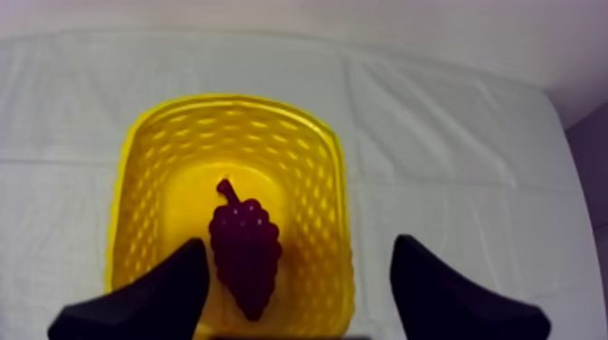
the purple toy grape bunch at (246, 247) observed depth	12.0 in.
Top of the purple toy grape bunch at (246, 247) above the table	1.4 in.
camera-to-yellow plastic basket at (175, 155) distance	12.7 in.
